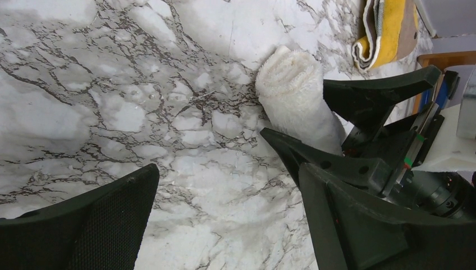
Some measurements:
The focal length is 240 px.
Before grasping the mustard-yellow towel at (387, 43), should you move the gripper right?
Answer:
Yes.
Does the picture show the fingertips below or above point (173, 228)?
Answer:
Above.
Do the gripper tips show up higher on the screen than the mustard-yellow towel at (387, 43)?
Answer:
No.
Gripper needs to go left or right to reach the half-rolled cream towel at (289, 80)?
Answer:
Right.
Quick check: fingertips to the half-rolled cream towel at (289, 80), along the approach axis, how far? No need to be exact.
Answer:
100 millimeters.
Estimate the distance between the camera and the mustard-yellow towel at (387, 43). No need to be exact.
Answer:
364 millimeters.
